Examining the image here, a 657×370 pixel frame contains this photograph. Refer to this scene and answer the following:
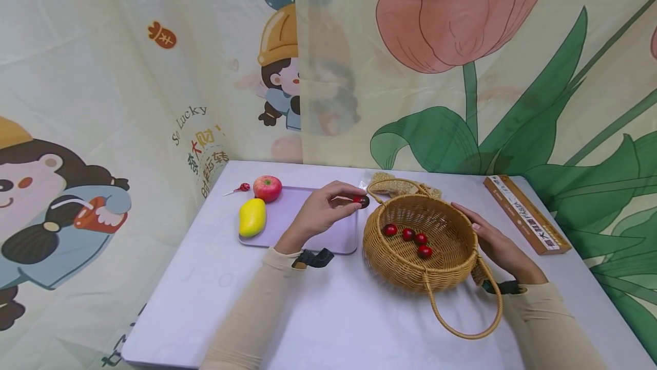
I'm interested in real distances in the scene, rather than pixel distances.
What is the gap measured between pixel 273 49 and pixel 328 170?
408 millimetres

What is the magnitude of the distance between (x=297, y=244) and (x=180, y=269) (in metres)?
0.333

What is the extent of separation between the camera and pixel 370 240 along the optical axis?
506mm

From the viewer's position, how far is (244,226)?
595 mm

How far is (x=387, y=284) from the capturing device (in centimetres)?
54.5

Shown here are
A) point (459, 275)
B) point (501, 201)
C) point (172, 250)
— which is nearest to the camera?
point (459, 275)

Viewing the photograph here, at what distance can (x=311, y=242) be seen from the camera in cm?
63.8

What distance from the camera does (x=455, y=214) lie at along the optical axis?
1.799 ft

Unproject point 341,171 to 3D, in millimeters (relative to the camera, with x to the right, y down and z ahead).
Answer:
(38, -50, 803)

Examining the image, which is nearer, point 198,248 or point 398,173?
point 198,248

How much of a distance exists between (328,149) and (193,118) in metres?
0.420

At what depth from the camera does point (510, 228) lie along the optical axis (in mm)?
669

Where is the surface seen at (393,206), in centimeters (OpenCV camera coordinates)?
(16.4, 6.1, 62.7)

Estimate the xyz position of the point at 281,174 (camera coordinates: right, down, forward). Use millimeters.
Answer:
(-157, -41, 788)

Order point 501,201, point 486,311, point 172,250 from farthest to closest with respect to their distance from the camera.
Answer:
point 501,201, point 172,250, point 486,311

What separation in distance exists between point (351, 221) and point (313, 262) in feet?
0.783

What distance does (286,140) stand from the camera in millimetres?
762

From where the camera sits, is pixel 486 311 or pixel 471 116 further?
pixel 471 116

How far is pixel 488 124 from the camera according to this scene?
64.8 centimetres

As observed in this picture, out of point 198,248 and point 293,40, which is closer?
point 293,40

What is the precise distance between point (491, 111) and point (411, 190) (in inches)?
11.73

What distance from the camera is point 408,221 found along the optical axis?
25.57 inches

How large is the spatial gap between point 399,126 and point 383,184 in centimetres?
18.9
